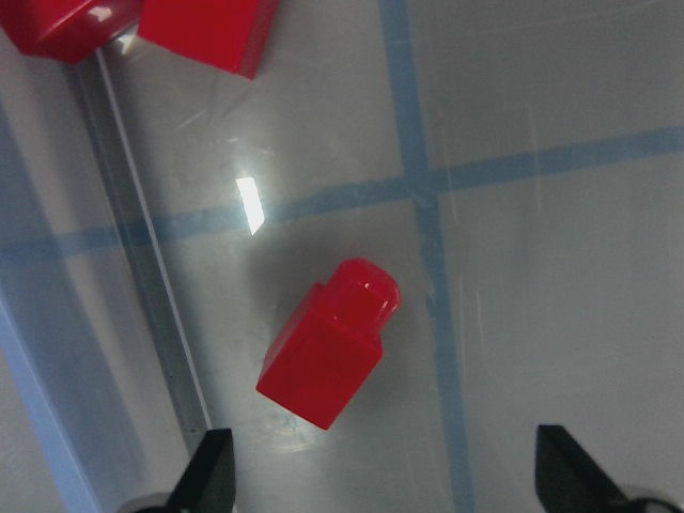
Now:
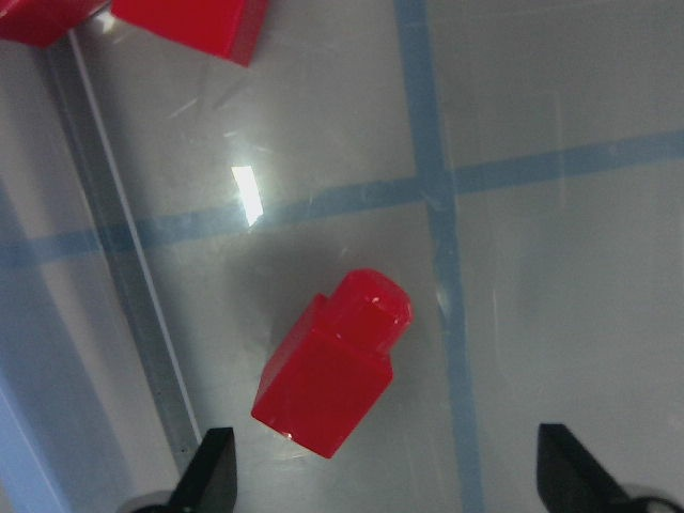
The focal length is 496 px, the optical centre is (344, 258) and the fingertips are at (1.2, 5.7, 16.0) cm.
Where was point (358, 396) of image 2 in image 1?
[351, 372]
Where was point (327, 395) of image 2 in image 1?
[324, 371]
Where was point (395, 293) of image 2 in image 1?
[385, 280]
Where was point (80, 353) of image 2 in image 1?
[101, 337]
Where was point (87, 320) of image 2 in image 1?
[107, 307]
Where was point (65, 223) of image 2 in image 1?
[88, 220]
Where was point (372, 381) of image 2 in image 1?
[364, 358]
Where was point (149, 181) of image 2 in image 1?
[164, 181]
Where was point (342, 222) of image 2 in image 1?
[337, 218]
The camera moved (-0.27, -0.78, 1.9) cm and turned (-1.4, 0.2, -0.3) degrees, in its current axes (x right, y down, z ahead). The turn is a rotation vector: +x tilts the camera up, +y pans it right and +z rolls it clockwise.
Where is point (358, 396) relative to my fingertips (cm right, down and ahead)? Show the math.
In image 1: (351, 372)
Lens distortion: small
Without the rotation = (351, 372) rotated by (1.4, -0.2, 0.3) degrees = (349, 359)
Parallax in y = 359 - 396 = -37 px
Pixels from centre = 359 - 258 = 101 px
Depth = (focal length * move down - pixels from centre * move ahead) / parallax = (496 * (-0.78) - 101 * 1.9) / (-37) = (-386.88 - 191.9) / (-37) = -578.78 / (-37) = 15.6 cm
Right of the camera = (x - centre x) * depth / focal length = (358 - 344) * 15.6 / 496 = 0.4 cm
Down from the camera = (y - centre y) * depth / focal length = (396 - 258) * 15.6 / 496 = 4.3 cm
From the fingertips = (right, down, depth) - fingertips = (0.4, 4.3, 15.6) - (1.2, 5.7, 16.0) = (-0.8, -1.4, -0.4) cm
Between the fingers? maybe
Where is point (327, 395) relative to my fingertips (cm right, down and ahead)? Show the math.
In image 1: (324, 371)
Lens distortion: small
Without the rotation = (324, 371) rotated by (1.4, -0.2, 0.3) degrees = (322, 358)
Parallax in y = 358 - 395 = -37 px
Pixels from centre = 358 - 258 = 100 px
Depth = (focal length * move down - pixels from centre * move ahead) / parallax = (496 * (-0.78) - 100 * 1.9) / (-37) = (-386.88 - 190) / (-37) = -576.88 / (-37) = 15.6 cm
Right of the camera = (x - centre x) * depth / focal length = (327 - 344) * 15.6 / 496 = -0.5 cm
Down from the camera = (y - centre y) * depth / focal length = (395 - 258) * 15.6 / 496 = 4.3 cm
From the fingertips = (right, down, depth) - fingertips = (-0.5, 4.3, 15.6) - (1.2, 5.7, 16.0) = (-1.7, -1.4, -0.4) cm
Between the fingers? maybe
